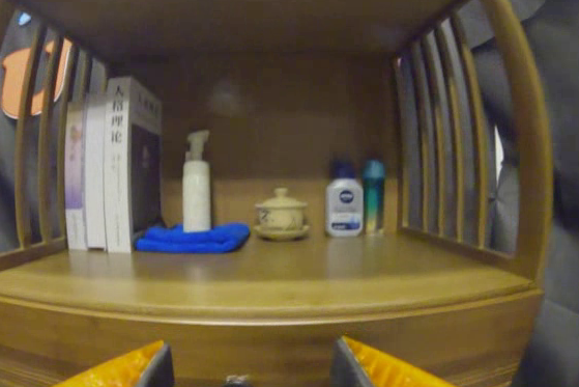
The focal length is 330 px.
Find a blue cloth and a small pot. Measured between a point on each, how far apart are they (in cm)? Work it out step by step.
Blue cloth: at (221, 239), depth ≈ 42.4 cm
Small pot: at (281, 218), depth ≈ 48.4 cm
Offset across the image ≈ 8.6 cm
Depth offset = 48.4 - 42.4 = 6.0 cm
Straight-line distance = sqrt(offset across the image^2 + depth offset^2) = sqrt(8.6^2 + 6.0^2) = 10.5 cm
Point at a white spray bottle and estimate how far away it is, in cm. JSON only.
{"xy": [193, 169], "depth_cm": 51.5}
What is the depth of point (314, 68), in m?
0.53
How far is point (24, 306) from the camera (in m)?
0.22
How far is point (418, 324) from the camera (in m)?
0.21
